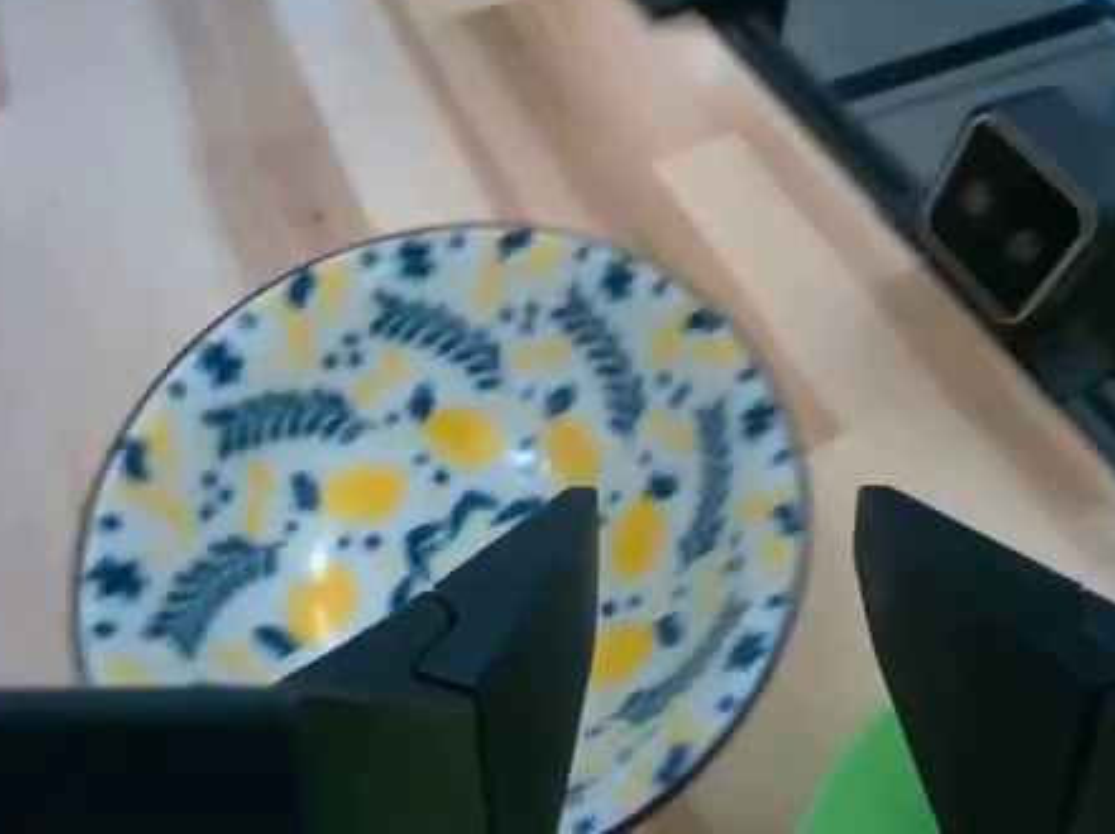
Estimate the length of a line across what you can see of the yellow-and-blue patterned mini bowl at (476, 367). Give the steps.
True size ≈ 12.0 cm
Edges: (146, 398), (794, 604)
Size in pixels = √((794 - 146)² + (604 - 398)²) = 680 px
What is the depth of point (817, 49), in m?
0.302
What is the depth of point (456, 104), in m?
0.275
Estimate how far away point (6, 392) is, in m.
0.208
